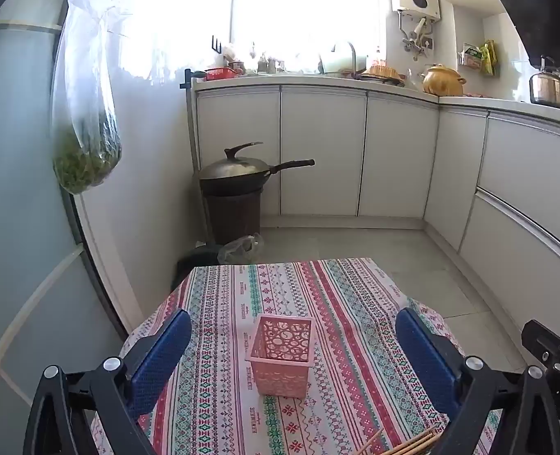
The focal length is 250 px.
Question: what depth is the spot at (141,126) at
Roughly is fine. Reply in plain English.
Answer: Depth: 641 mm.

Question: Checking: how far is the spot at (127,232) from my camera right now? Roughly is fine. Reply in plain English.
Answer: Depth: 609 mm.

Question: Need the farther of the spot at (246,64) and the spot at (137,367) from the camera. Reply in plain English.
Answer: The spot at (246,64) is farther.

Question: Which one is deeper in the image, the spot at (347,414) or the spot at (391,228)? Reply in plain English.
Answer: The spot at (391,228), I'd say.

